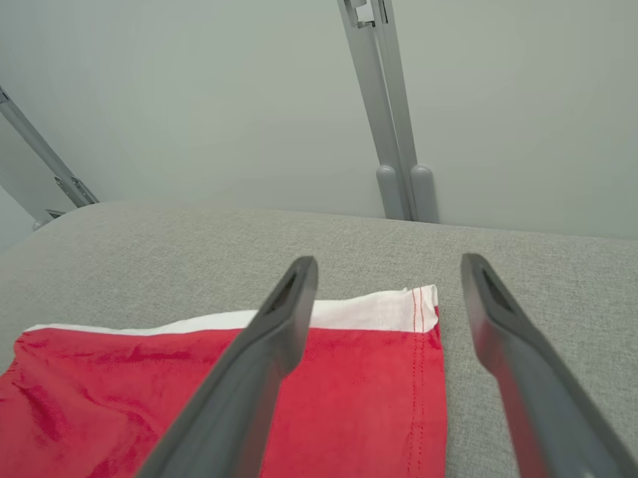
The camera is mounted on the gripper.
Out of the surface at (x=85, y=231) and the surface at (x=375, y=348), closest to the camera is the surface at (x=375, y=348).
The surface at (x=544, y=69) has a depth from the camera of 42.7 cm.
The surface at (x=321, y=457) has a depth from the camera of 18.9 cm.
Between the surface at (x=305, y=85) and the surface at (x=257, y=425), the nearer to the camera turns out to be the surface at (x=257, y=425).
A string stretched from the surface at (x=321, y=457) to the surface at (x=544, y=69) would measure 50.5 cm.
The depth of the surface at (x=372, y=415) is 19.5 cm.
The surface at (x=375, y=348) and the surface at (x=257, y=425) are 16.2 cm apart.
